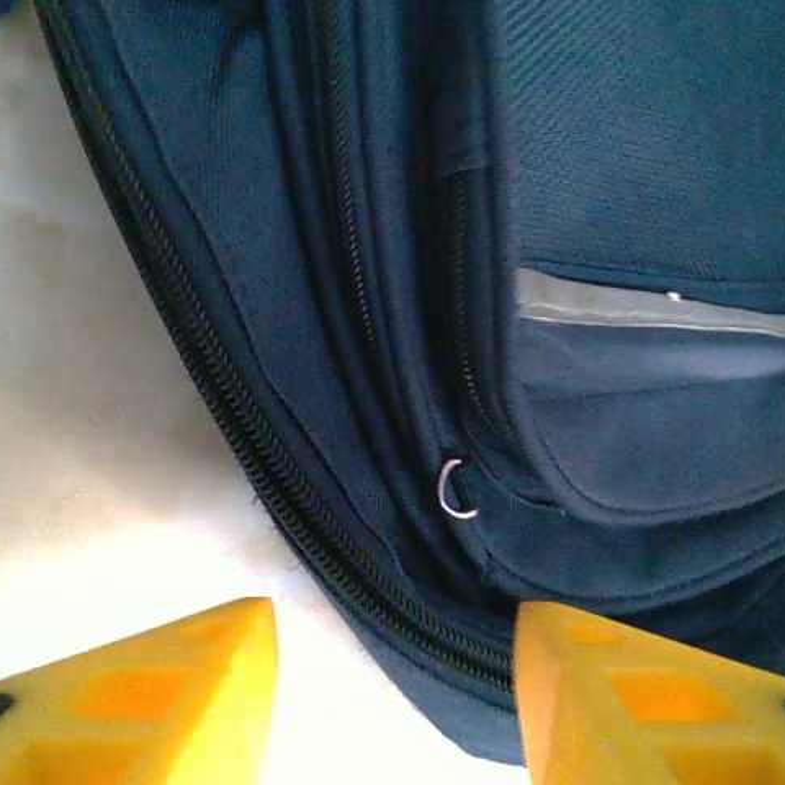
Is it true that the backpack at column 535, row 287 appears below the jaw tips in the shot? No.
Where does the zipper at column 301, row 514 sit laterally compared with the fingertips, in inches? My estimate is 0.7 in to the left.
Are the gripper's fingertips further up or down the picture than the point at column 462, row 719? The gripper's fingertips are further up in the picture.
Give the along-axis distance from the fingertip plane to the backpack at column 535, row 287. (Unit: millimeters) 54 mm or so.
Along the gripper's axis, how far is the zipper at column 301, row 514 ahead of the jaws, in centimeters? Roughly 3.2 cm.
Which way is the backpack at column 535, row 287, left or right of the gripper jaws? Right, no doubt.
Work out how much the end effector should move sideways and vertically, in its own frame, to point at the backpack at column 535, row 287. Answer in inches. It's 1.1 in to the right and 1.4 in up.
